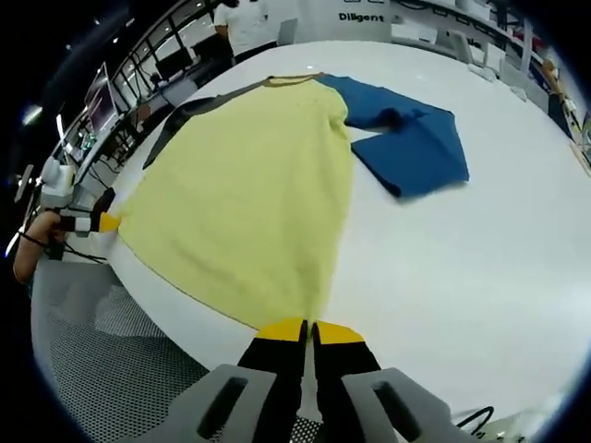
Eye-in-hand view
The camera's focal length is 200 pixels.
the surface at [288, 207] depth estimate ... 164 millimeters
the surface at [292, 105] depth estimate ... 252 millimeters
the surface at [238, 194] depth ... 184 millimeters
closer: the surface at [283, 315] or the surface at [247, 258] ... The surface at [283, 315]
